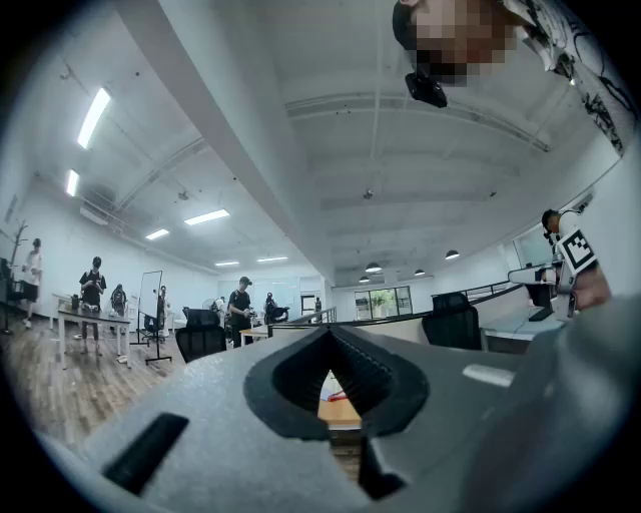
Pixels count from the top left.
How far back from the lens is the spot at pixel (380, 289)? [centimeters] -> 610.2cm
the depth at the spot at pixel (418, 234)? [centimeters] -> 511.6cm
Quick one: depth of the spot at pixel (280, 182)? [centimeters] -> 143.0cm
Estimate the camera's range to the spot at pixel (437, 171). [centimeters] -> 265.4cm
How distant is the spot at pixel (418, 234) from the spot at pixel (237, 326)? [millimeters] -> 6058mm
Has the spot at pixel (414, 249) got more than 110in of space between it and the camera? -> yep
